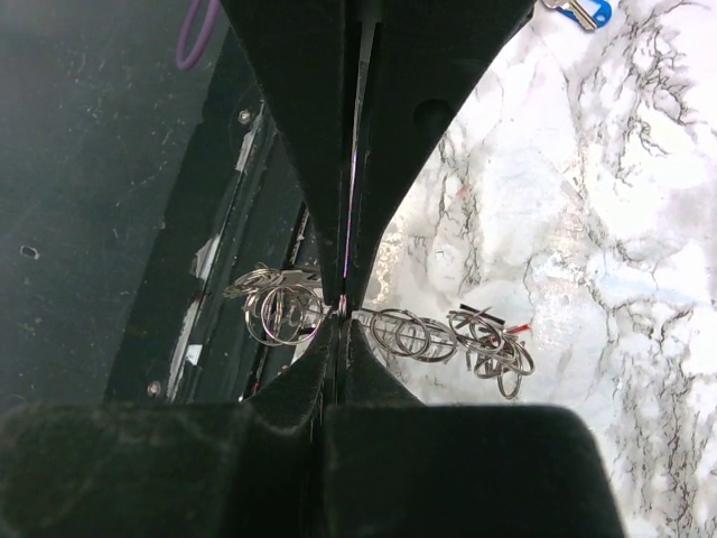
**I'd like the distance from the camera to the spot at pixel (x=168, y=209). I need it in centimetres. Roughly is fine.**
38cm

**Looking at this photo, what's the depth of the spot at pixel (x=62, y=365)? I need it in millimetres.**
375mm

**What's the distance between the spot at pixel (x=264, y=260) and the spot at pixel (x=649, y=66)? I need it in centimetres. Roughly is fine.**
32cm

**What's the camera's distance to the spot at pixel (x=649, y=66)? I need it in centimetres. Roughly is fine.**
31cm

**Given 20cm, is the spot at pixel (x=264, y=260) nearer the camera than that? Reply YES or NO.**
NO

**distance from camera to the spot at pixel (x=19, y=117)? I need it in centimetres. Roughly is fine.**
45cm

